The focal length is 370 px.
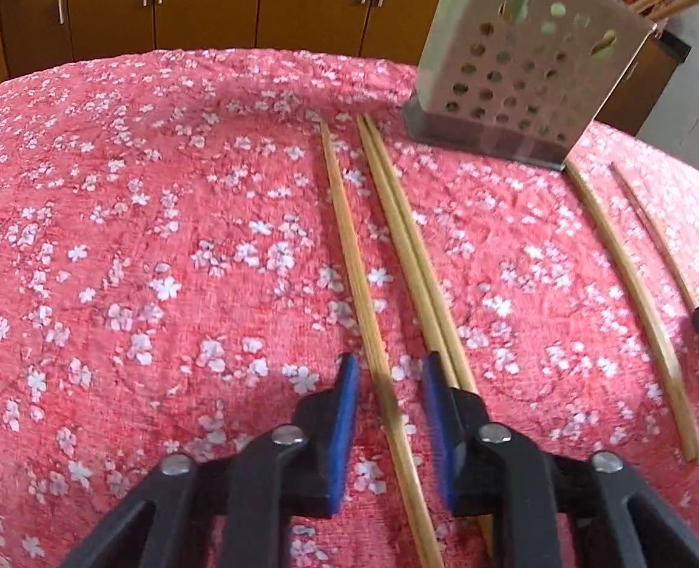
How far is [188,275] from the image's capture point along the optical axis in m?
0.151

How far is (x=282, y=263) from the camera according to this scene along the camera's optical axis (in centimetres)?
16.2

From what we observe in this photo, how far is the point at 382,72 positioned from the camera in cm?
29.8

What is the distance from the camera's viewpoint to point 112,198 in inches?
6.65

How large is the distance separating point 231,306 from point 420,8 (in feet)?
4.434

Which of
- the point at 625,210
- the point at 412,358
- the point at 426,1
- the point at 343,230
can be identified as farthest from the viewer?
the point at 426,1

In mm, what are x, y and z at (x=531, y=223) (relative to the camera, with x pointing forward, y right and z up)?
(206, 110, 37)

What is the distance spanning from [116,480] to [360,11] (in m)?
1.385

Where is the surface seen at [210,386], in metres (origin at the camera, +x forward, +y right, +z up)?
(0.126, -0.051, -0.037)

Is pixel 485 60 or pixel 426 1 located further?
pixel 426 1

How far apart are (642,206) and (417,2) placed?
118.8 cm

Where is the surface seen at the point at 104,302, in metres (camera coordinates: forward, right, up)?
(0.135, -0.106, -0.009)

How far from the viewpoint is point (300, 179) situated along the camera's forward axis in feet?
0.644

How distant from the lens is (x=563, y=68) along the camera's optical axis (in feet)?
0.586

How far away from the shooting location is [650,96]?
4.156 ft

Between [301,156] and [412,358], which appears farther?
[301,156]

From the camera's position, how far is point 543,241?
0.198m

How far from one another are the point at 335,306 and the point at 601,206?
21.5 centimetres

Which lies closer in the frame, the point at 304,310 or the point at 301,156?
the point at 304,310

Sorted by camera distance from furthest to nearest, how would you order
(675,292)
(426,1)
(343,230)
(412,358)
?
(426,1) → (675,292) → (343,230) → (412,358)

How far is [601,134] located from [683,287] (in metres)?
0.226

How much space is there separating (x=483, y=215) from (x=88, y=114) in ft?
0.956

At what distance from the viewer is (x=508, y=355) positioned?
151 mm
